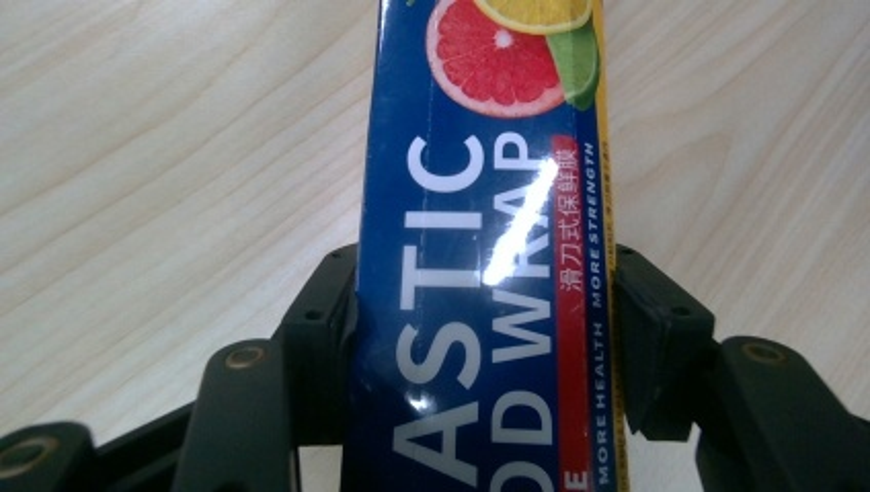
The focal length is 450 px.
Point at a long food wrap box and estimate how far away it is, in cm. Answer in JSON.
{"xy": [485, 394], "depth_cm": 7.6}
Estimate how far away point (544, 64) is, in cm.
9.4
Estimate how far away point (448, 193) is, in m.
0.087
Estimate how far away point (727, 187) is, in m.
0.153
